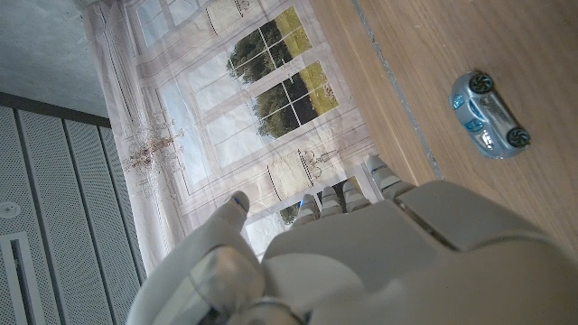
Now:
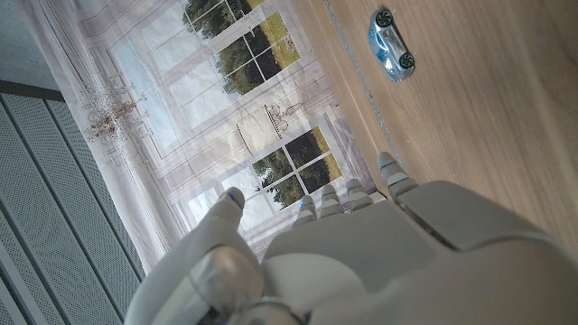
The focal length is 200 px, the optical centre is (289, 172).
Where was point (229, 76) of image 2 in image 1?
[265, 119]
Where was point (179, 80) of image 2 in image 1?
[216, 120]
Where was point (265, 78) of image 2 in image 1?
[301, 123]
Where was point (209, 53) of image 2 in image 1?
[247, 97]
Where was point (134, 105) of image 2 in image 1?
[171, 140]
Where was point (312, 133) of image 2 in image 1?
[347, 183]
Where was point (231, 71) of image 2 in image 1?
[267, 115]
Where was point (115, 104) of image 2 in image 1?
[154, 138]
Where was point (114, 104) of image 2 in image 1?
[153, 138]
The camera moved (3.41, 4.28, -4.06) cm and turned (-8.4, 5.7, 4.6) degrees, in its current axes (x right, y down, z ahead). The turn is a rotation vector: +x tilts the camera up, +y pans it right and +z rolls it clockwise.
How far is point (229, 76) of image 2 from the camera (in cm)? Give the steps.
Same point in image 1: (265, 119)
Lens distortion: small, but non-square pixels can throw off triangulation
Depth by eye ≈ 60.2 cm
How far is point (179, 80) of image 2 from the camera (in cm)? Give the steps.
Same point in image 1: (216, 120)
Lens distortion: small, but non-square pixels can throw off triangulation
Depth by eye ≈ 62.0 cm
